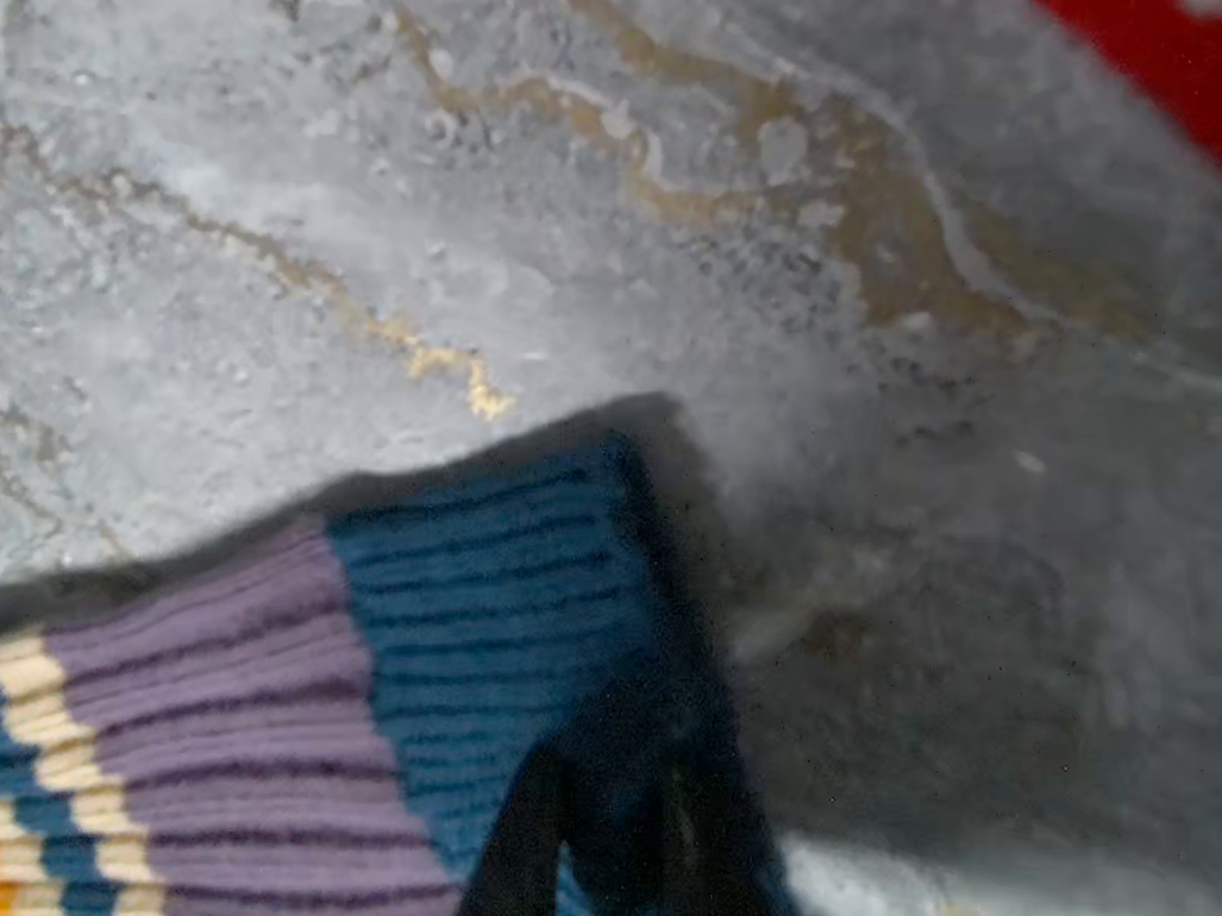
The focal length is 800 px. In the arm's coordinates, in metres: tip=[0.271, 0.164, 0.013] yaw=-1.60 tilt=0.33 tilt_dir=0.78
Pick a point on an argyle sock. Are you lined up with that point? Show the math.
Argyle sock: pixel (188, 795)
Spot straight below the gripper: (628, 806)
Error right in the picture ≈ -0.068 m
Error up in the picture ≈ -0.016 m
Picture right, in the arm's axes = (cos(yaw), sin(yaw)) = (cos(-1.60), sin(-1.60)) = (-0.029, -1.000)
Picture up, in the arm's axes = (-sin(yaw), cos(yaw)) = (1.000, -0.029)
Move = error right × picture right + error up × picture up = -0.068 × (-0.029, -1.000) + (-0.016) × (1.000, -0.029) = (-0.014, 0.068) m
Goal = tip + move = (0.271, 0.164) + (-0.014, 0.068) = (0.257, 0.232) m
Length of the move = √((-0.014)² + 0.068²) = 0.069 m
Lined up (within 0.02 m)? 0.069 ≥ 0.02, so no
